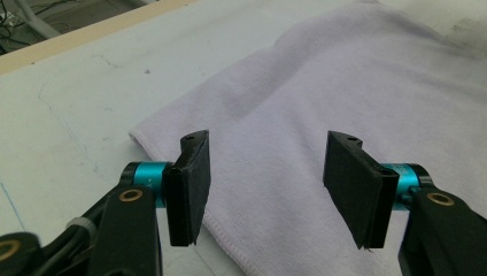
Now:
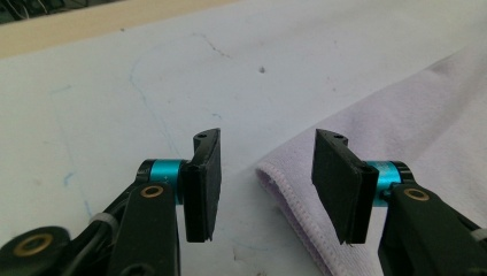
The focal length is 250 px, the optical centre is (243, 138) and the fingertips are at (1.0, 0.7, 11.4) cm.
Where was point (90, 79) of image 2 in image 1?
[4, 103]
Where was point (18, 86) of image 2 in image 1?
out of view
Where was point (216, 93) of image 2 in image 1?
[109, 94]
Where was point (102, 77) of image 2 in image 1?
[15, 99]
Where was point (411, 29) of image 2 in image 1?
[274, 21]
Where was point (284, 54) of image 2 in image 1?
[166, 57]
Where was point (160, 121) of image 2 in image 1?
[63, 121]
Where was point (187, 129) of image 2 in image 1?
[85, 122]
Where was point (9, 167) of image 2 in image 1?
out of view
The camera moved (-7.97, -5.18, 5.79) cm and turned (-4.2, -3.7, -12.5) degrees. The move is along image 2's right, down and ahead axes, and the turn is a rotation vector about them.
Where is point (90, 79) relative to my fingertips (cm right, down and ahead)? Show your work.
In image 1: (4, 103)
Lens distortion: small
Without the rotation = (4, 103) rotated by (4.2, 3.7, 12.5) degrees = (43, 39)
Disparity in x = 43 - 90 = -47 px
Pixels from centre = 43 - 243 = -200 px
Depth = (focal length × move right - pixels from centre × move ahead) / disparity = (250 × (-7.97) - (-200) × 5.79) / (-47) = (-1992.5 - (-1158)) / (-47) = -834.5 / (-47) = 17.8 cm
Right of the camera ≈ -11.1 cm
Down from the camera ≈ -4.2 cm
Offset = (right, down, depth) - fingertips = (-11.1, -4.2, 17.8) - (1.0, 0.7, 11.4) = (-12.1, -4.9, 6.4) cm
Between the fingers? no
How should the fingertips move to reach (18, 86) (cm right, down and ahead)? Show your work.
In image 1: out of view, so can't triangulate
Estimated depth ≈ 16.8 cm
Right of the camera ≈ -15.3 cm
Down from the camera ≈ -3.5 cm
Offset = (right, down, depth) - fingertips = (-15.3, -3.5, 16.8) - (1.0, 0.7, 11.4) = (-16.3, -4.2, 5.4) cm
Between the fingers? no
